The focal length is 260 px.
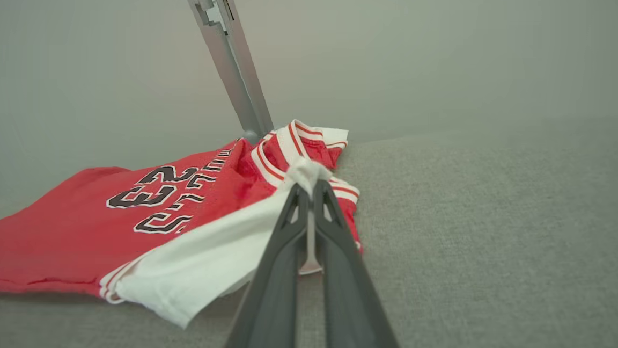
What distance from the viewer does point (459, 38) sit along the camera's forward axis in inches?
17.37

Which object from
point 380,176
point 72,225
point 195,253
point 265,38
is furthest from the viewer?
point 265,38

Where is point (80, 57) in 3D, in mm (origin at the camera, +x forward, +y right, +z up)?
(509, -466, 238)

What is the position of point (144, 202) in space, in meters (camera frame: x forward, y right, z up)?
(0.276, -0.175, -0.031)

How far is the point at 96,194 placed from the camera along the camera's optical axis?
0.312 m

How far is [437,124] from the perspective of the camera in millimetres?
551

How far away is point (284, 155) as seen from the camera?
0.260m

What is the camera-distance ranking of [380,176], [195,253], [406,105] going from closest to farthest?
[195,253] < [380,176] < [406,105]

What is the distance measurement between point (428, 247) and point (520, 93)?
1.600 ft

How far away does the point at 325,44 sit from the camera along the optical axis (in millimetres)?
462

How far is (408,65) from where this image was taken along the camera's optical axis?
1.564 ft

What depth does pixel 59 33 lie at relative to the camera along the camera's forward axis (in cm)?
47.9

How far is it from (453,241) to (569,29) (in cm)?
49.1

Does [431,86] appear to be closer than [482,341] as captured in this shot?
No

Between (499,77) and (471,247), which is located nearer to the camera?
(471,247)

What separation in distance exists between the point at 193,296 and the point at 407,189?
7.06 inches

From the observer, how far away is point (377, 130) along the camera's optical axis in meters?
0.573

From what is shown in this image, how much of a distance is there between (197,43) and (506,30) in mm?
534

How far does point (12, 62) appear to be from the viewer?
1.709 ft

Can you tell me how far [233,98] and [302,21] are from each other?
0.212m

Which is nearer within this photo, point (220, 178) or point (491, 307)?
point (491, 307)

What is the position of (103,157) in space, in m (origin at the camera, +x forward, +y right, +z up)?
(0.695, -0.559, 0.044)

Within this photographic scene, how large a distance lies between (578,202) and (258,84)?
1.603 ft
